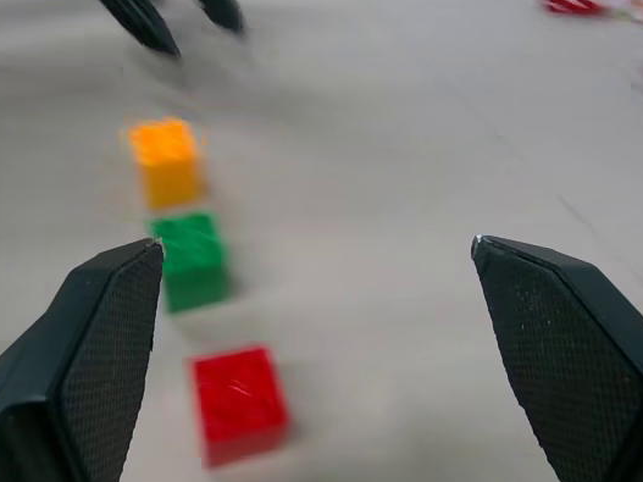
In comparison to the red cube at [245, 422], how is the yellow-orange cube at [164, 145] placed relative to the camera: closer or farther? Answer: farther
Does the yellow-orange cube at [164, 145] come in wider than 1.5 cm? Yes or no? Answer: yes
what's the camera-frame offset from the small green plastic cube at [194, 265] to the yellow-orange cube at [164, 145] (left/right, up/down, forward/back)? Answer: left 2.4 cm / up 5.7 cm / forward 4.6 cm
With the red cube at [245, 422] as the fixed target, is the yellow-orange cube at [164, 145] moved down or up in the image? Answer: down
